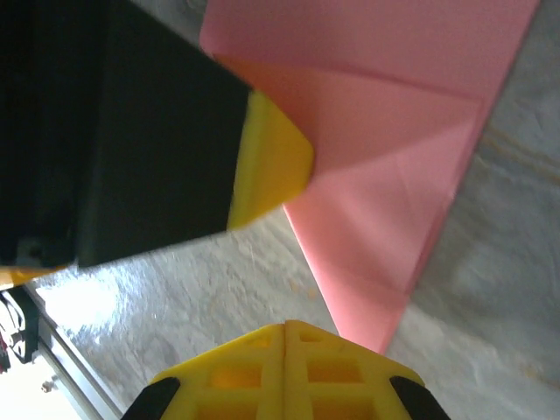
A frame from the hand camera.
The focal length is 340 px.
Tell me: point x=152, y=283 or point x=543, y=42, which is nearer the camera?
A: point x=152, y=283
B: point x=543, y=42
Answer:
B
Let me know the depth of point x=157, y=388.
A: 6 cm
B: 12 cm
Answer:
A
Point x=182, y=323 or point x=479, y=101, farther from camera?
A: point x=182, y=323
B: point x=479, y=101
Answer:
A
